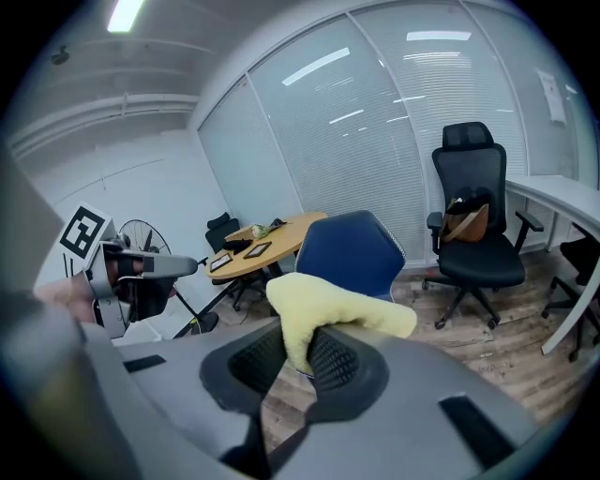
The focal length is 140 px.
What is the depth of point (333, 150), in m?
0.98
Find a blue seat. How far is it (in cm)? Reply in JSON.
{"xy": [351, 250], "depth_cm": 55.7}
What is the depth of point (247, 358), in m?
0.06
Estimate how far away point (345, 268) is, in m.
0.58
